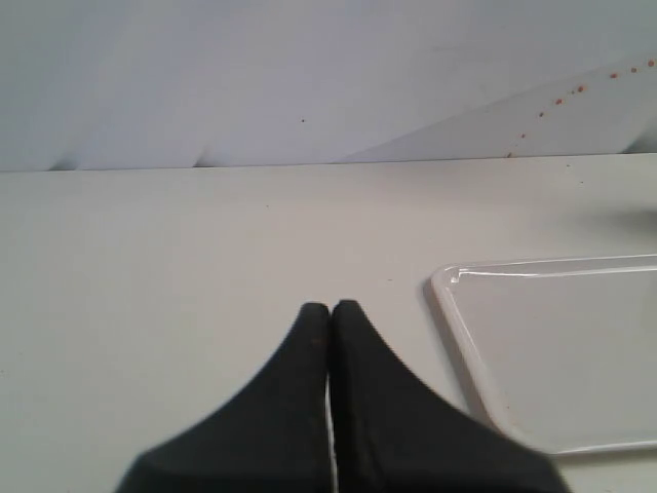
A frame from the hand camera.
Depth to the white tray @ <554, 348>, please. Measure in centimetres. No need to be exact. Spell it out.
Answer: thirty-six centimetres
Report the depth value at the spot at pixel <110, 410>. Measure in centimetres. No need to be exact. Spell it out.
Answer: thirty-two centimetres
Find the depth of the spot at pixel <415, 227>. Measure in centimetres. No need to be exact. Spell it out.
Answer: fifty-two centimetres
